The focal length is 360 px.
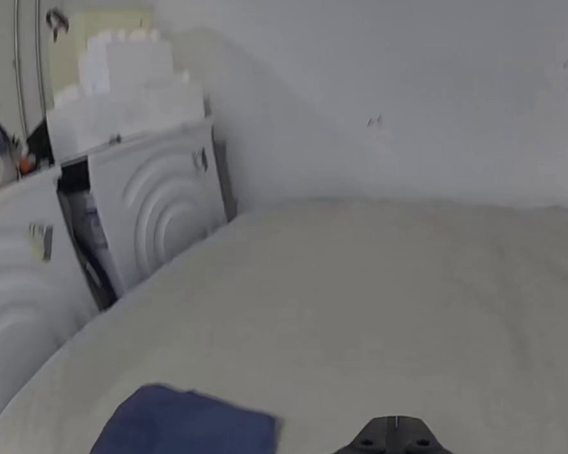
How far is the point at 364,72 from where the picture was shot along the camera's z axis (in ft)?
3.80

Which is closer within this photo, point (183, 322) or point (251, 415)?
point (251, 415)

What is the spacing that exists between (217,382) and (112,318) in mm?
385

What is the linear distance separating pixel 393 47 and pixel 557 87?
0.55 meters

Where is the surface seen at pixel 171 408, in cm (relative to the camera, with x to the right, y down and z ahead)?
(-17.6, 24.6, 47.2)

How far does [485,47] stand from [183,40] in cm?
119.7

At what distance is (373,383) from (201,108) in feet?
4.07

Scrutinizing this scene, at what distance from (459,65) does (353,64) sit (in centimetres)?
35.3

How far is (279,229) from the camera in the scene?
1.05 meters

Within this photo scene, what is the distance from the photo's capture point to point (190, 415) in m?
0.45

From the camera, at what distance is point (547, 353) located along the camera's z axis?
386 mm

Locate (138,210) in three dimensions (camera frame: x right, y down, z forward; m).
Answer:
(-0.439, -0.055, 1.066)

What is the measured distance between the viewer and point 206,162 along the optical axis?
1355 millimetres

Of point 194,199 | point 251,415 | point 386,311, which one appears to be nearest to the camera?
point 251,415

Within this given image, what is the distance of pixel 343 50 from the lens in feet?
3.84

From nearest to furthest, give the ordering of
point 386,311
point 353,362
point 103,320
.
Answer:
point 353,362
point 386,311
point 103,320

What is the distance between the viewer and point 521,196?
1017 mm

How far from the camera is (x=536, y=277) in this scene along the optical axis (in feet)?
1.84

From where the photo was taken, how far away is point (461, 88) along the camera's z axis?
1017 millimetres

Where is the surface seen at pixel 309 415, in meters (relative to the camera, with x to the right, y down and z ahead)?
(0.020, 0.234, 0.416)

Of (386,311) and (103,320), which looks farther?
(103,320)

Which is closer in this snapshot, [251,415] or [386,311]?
[251,415]

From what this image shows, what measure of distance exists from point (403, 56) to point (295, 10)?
0.44m
